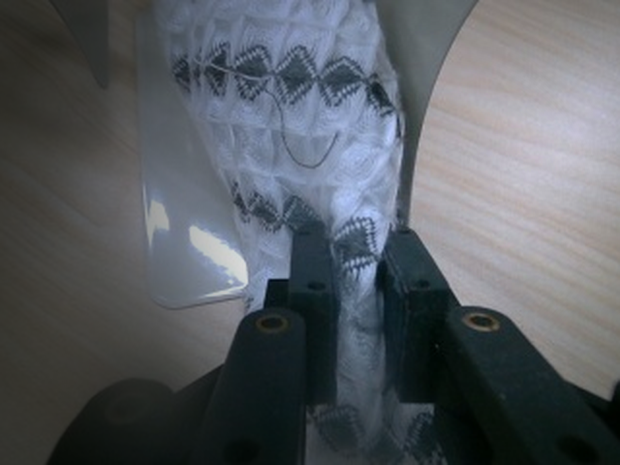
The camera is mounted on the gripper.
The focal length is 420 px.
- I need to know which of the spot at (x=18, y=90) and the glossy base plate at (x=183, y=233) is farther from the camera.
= spot at (x=18, y=90)
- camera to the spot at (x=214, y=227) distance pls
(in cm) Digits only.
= 14.4
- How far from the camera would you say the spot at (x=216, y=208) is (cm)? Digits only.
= 14.7
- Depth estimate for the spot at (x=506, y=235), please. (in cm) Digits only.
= 14.8
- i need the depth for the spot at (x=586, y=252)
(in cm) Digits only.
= 14.6
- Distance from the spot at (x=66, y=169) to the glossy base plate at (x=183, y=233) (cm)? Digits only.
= 5.1
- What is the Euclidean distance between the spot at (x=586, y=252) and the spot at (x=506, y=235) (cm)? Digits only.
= 2.8
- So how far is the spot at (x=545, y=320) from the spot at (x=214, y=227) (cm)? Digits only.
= 11.4
